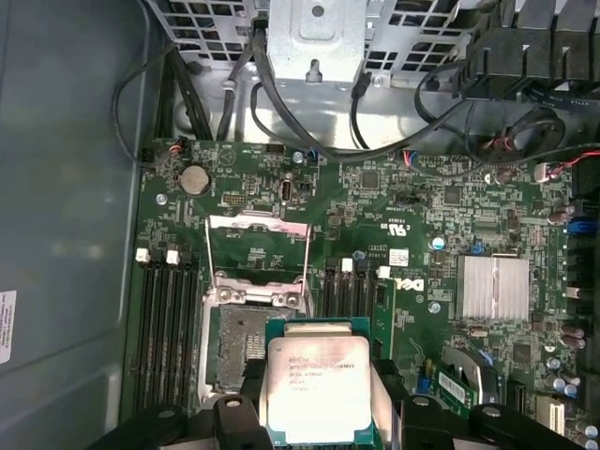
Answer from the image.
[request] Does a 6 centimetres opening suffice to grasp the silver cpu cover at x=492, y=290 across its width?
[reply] Yes
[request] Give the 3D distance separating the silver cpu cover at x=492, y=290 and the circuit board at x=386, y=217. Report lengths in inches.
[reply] 3.3
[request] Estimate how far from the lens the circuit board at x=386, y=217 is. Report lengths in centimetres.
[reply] 26.0
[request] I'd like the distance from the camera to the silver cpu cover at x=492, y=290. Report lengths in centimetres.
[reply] 24.4
